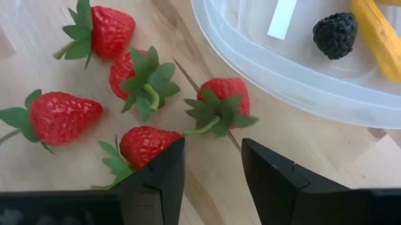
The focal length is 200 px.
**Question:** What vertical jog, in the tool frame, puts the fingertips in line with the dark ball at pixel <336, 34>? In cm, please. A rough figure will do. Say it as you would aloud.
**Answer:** Six centimetres up

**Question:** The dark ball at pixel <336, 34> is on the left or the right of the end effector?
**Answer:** Right

